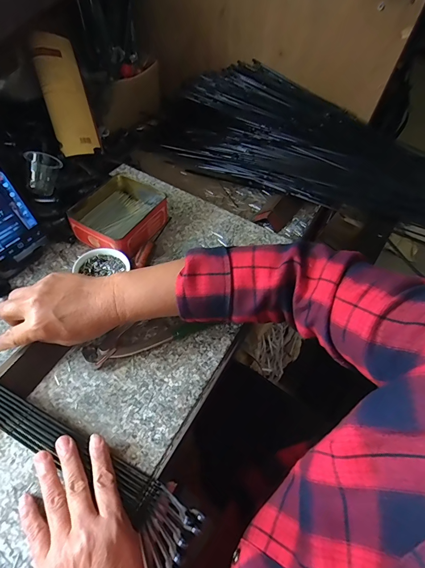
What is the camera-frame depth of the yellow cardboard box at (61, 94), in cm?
59.2
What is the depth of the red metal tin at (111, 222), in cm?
49.0
